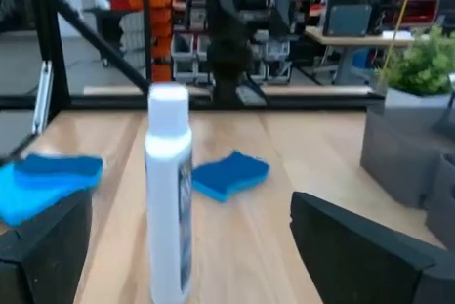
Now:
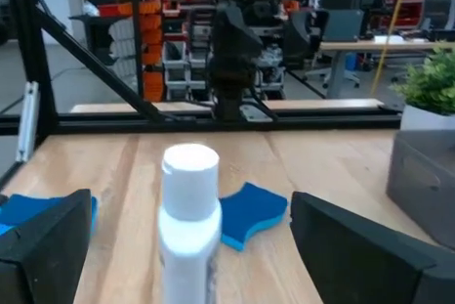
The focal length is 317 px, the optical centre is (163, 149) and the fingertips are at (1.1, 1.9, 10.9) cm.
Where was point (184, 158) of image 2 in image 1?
[165, 94]
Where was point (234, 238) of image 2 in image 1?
[219, 192]
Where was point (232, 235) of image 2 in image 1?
[217, 190]
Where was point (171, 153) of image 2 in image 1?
[155, 92]
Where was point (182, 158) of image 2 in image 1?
[164, 94]
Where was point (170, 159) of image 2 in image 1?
[154, 95]
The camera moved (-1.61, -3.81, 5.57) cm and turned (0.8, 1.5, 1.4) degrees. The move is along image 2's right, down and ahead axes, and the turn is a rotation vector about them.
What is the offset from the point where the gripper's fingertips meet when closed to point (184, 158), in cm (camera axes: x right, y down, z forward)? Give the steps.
In image 1: (165, 94)
Lens distortion: small
Without the rotation = (165, 94) rotated by (-0.8, -1.5, -1.4) degrees = (155, 99)
Parallax in y = 99 - 158 = -59 px
Pixels from centre = 99 - 149 = -50 px
Depth = (focal length * move down - pixels from centre * move ahead) / parallax = (317 * (-3.81) - (-50) * 5.57) / (-59) = (-1207.77 - (-278.5)) / (-59) = -929.27 / (-59) = 15.8 cm
Right of the camera = (x - centre x) * depth / focal length = (184 - 163) * 15.8 / 317 = 1.0 cm
Down from the camera = (y - centre y) * depth / focal length = (158 - 149) * 15.8 / 317 = 0.4 cm
Offset = (right, down, depth) - fingertips = (1.0, 0.4, 15.8) - (1.1, 1.9, 10.9) = (-0.1, -1.5, 4.9) cm
Between the fingers? no
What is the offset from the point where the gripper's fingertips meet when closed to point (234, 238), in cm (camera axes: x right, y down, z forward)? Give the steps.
In image 1: (219, 192)
Lens distortion: small
Without the rotation = (219, 192) rotated by (-0.8, -1.5, -1.4) degrees = (212, 195)
Parallax in y = 195 - 238 = -43 px
Pixels from centre = 195 - 149 = 46 px
Depth = (focal length * move down - pixels from centre * move ahead) / parallax = (317 * (-3.81) - 46 * 5.57) / (-43) = (-1207.77 - 256.22) / (-43) = -1463.99 / (-43) = 34.0 cm
Right of the camera: about 7.8 cm
Down from the camera: about 9.6 cm
Offset = (right, down, depth) - fingertips = (7.8, 9.6, 34.0) - (1.1, 1.9, 10.9) = (6.7, 7.7, 23.1) cm
Between the fingers? no
